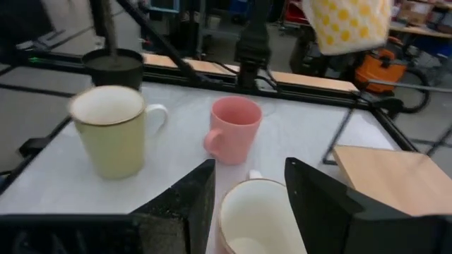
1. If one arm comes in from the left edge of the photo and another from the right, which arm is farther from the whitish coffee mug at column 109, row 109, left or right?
Right.
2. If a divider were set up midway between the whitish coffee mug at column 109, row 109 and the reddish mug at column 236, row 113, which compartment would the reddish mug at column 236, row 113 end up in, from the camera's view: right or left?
Right.
